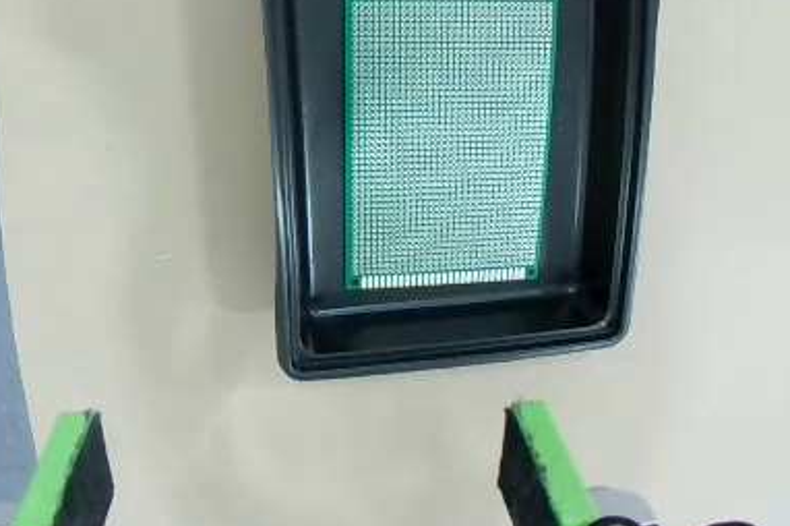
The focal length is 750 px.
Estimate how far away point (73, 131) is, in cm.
26.6
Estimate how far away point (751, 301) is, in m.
0.313
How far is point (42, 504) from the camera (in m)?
0.109
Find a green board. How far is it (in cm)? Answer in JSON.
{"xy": [449, 59], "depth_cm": 26.4}
